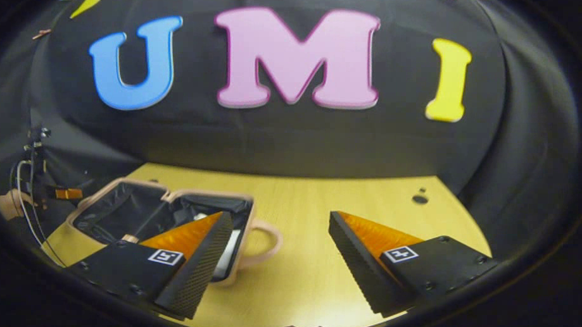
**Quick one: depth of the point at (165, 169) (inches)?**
24.6

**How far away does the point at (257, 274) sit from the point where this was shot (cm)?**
33.9

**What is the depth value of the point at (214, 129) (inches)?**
19.2

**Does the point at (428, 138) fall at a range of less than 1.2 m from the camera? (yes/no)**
yes

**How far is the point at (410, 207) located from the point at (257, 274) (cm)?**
46.0

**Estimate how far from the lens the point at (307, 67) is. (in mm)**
386

